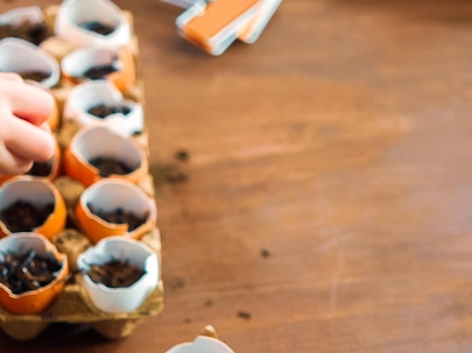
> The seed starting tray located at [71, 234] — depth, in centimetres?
Roughly 77.1 cm
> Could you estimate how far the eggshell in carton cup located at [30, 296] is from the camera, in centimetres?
Roughly 72.8 cm
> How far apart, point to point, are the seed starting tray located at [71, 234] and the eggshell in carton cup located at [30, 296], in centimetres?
Roughly 5.8 cm
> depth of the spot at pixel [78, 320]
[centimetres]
Roughly 73.8 cm
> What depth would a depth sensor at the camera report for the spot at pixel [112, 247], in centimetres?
Roughly 75.9 cm
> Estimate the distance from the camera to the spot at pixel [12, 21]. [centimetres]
Roughly 90.6 cm
